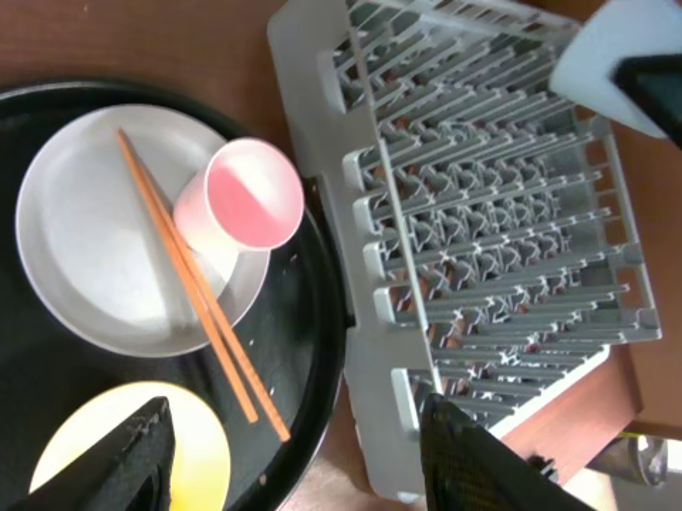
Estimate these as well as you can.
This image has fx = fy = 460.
Estimate the distance from the camera to pixel x=510, y=199. Spell it out. sixty-four centimetres
What's the distance to pixel x=505, y=168 from the camera position? Spell it out. sixty-four centimetres
Pixel x=37, y=437 is how far from the camera? Spell it out. twenty-eight centimetres
please estimate depth for pixel x=78, y=247
Spell it out. thirty-one centimetres
How much distance separates the camera from pixel x=30, y=402? Spell it out. twenty-eight centimetres
How far off is pixel x=37, y=437 from pixel x=510, y=199? Spell it out. fifty-nine centimetres
What distance separates pixel x=78, y=247 from pixel x=30, y=402? Spell it out. eleven centimetres
depth of pixel x=553, y=209
Spell it out. seventy centimetres
